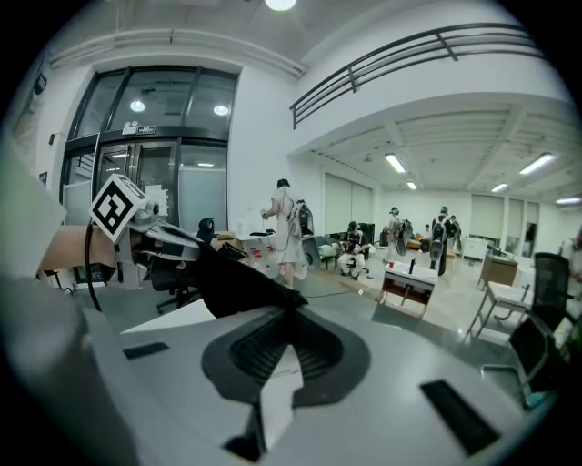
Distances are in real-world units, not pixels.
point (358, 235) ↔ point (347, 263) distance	0.7m
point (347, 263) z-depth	3.0m
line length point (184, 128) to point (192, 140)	0.3m
